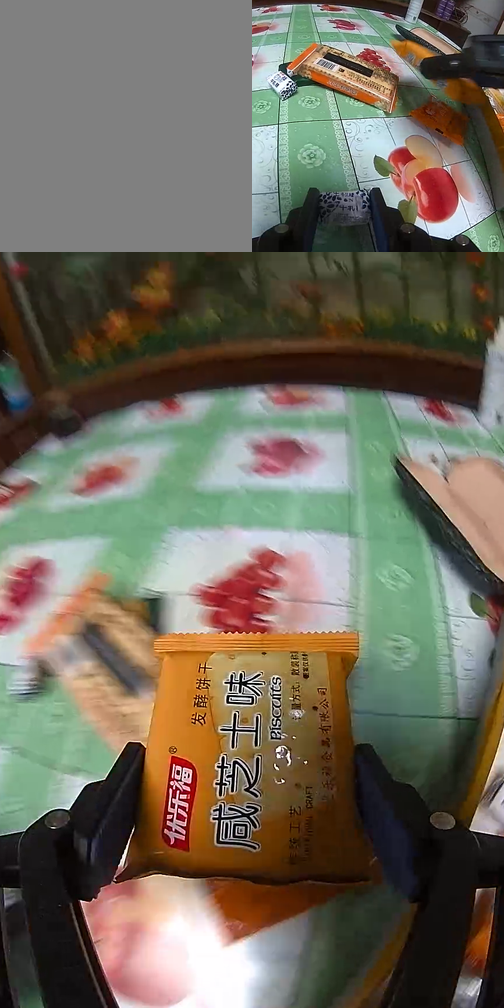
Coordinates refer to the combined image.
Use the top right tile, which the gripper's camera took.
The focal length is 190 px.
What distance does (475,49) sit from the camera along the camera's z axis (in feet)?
0.31

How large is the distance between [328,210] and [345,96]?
13.9cm

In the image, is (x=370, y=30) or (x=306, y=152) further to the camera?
(x=370, y=30)

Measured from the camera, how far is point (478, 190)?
0.564 ft

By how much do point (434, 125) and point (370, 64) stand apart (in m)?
0.10

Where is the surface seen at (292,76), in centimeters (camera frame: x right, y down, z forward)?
(-9.6, -5.9, 19.1)

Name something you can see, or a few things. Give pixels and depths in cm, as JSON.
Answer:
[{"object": "long orange-edged cracker pack", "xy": [346, 75], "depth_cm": 19.4}, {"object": "small orange packet", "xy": [441, 121], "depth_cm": 20.4}, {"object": "white spray bottle", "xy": [415, 4], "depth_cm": 56.5}]

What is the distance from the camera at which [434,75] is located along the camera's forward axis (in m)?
0.15

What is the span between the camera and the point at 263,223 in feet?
0.31

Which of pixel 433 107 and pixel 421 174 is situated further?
pixel 433 107

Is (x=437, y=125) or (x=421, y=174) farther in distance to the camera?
(x=437, y=125)

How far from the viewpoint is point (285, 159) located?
13.3 cm

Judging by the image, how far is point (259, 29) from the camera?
0.31 meters

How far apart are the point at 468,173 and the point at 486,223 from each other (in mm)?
60

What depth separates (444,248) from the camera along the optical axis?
6.5cm

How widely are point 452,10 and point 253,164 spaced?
169.7 cm

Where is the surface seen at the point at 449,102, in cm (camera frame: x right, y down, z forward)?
(11.3, -3.9, 27.2)

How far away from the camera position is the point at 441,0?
1.22m
